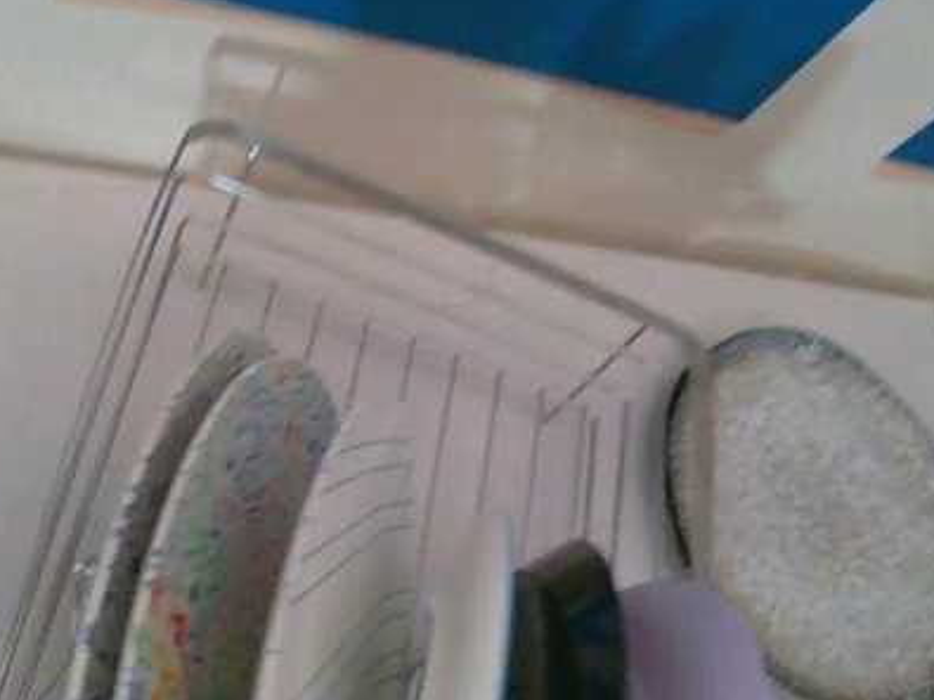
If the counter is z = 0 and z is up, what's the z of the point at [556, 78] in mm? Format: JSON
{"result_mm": 126}
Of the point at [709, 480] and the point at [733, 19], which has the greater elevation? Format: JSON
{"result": "point at [733, 19]"}
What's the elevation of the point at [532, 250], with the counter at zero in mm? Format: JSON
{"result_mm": 0}
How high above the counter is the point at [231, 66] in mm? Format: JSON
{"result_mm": 87}
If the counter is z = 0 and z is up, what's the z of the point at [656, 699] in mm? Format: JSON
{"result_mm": 171}
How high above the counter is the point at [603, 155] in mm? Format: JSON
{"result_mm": 75}
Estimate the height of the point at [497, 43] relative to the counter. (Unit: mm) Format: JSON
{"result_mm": 140}
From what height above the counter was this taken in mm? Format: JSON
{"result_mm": 465}
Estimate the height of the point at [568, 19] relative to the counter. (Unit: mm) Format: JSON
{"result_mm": 165}
